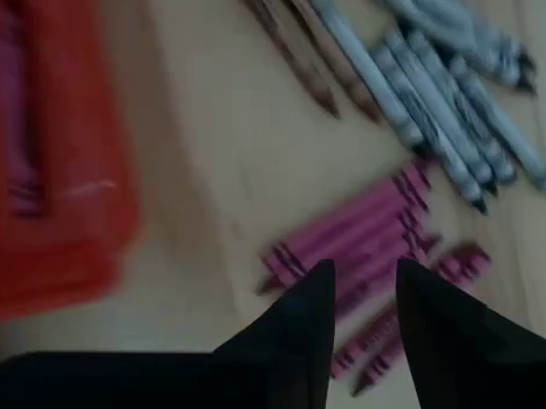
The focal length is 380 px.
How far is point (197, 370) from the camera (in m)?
0.035
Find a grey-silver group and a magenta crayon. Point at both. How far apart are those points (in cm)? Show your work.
Grey-silver group: at (444, 45), depth ≈ 17.0 cm
Magenta crayon: at (404, 188), depth ≈ 17.2 cm
Offset in the image plane ≈ 6.7 cm
Depth offset = 17.2 - 17.0 = 0.2 cm
Straight-line distance = sqrt(offset in the image plane^2 + depth offset^2) = sqrt(6.7^2 + 0.2^2) = 6.7 cm
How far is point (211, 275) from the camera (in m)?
0.169
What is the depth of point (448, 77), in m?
0.170
